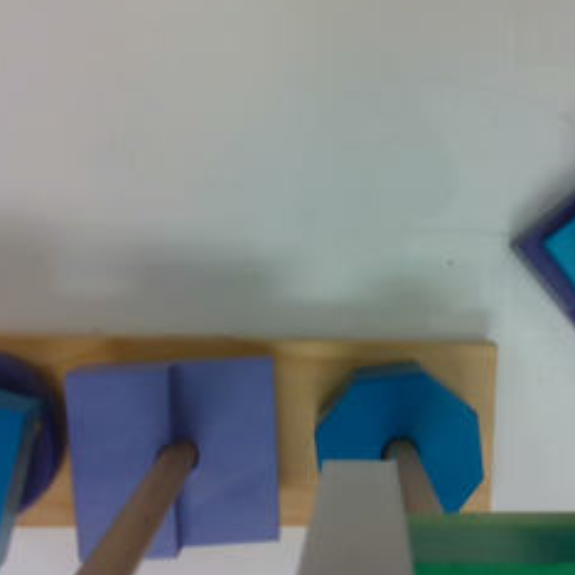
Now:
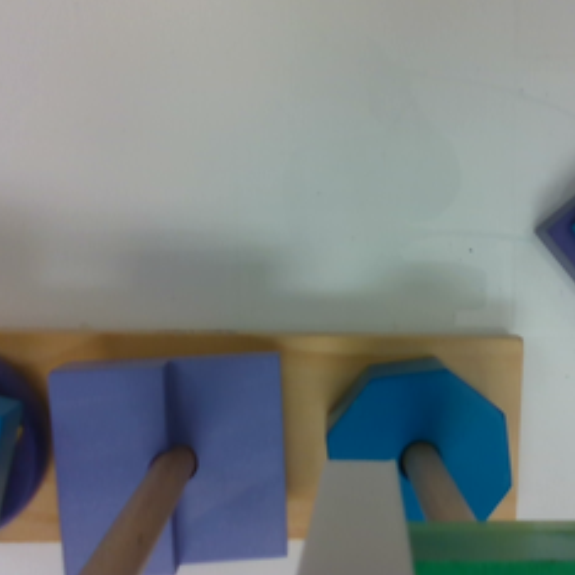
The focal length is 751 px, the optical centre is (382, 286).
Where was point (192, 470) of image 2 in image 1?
[194, 462]
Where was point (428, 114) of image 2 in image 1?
[412, 137]
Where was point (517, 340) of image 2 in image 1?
[491, 345]
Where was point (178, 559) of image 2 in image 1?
[180, 542]
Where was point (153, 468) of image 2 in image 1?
[158, 460]
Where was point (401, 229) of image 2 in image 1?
[387, 243]
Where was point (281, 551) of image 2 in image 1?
[274, 536]
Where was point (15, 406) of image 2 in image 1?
[35, 404]
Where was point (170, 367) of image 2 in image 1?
[174, 369]
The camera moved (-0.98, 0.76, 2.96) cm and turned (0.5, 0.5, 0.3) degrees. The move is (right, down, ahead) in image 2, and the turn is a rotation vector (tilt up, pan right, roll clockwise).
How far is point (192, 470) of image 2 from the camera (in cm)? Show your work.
Match in image 1: (194, 462)
Lens distortion: small
Without the rotation = (194, 462) rotated by (-0.5, -0.5, -0.3) degrees = (188, 470)
Disparity in x = 188 − 192 = -4 px, too small to triangulate
Depth ≈ 28.1 cm
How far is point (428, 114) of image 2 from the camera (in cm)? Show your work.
Match in image 1: (412, 137)
Lens distortion: small
Without the rotation = (412, 137) rotated by (-0.5, -0.5, -0.3) degrees = (405, 144)
Disparity in y = 144 − 114 = 30 px
Pixels from centre = 144 − 286 = -142 px
Depth = (focal length × move down − pixels from centre × move ahead) ÷ disparity = (751 × 0.76 − (-142) × 2.96) ÷ 30 = (570.76 − (-420.32)) ÷ 30 = 991.08 ÷ 30 = 33.0 cm
